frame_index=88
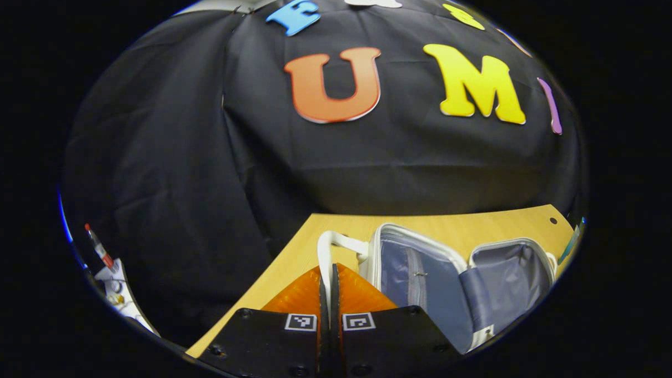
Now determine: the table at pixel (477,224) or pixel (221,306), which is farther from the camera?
Pixel (221,306).
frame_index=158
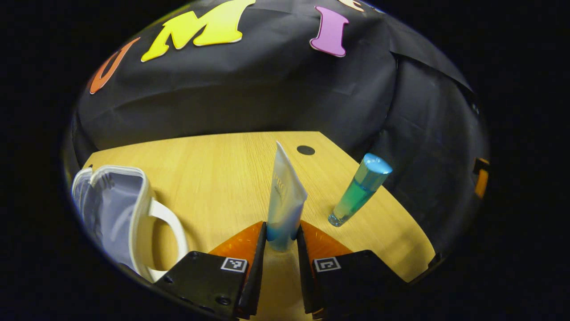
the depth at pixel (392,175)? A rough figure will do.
~0.59 m.
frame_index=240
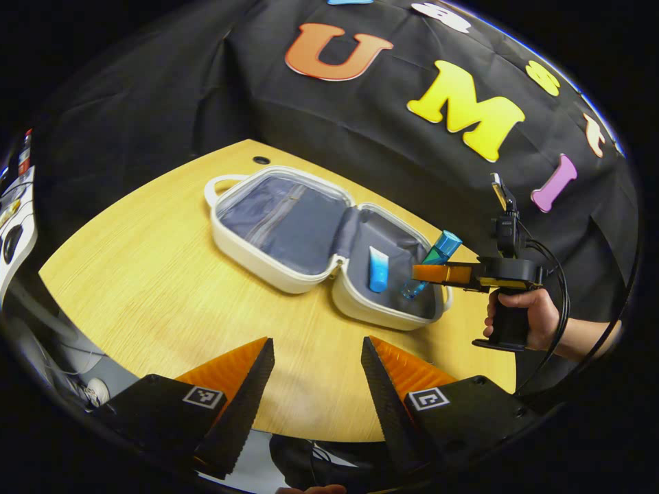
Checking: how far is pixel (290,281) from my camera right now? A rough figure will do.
~0.28 m.
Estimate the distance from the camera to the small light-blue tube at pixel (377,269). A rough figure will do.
~0.40 m.
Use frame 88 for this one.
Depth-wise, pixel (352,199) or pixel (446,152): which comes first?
Pixel (446,152).
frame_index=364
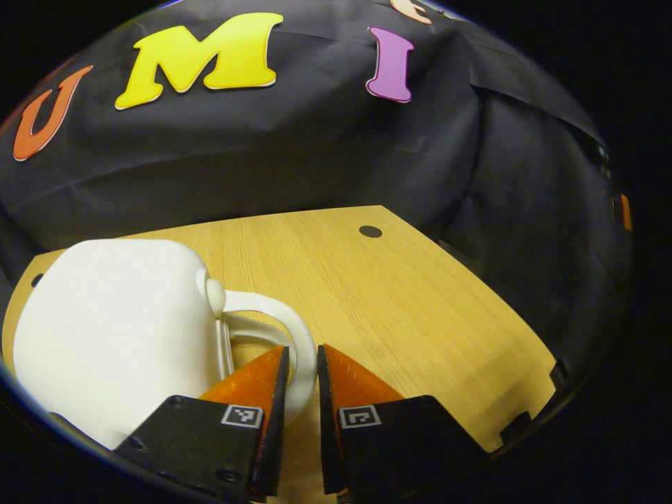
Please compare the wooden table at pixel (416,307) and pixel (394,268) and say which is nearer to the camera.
The wooden table at pixel (416,307).
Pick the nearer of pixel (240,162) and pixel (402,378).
Pixel (402,378).
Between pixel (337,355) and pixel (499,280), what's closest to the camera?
Pixel (337,355).
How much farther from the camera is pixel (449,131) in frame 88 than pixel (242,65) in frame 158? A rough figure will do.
0.10 m.
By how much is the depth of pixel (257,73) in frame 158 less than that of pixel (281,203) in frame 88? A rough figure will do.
0.29 m.
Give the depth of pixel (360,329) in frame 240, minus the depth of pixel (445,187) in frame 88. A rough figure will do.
-0.14 m.
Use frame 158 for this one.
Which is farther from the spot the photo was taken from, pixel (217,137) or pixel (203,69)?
Pixel (217,137).
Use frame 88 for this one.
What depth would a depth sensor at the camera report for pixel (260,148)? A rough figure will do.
~0.55 m.
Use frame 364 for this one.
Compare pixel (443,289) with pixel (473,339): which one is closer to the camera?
Pixel (473,339).
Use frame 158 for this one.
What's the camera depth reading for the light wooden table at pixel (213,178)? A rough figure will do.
~0.25 m.
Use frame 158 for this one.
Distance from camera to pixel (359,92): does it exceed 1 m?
Nope.
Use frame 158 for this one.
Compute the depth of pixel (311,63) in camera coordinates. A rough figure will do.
~0.34 m.
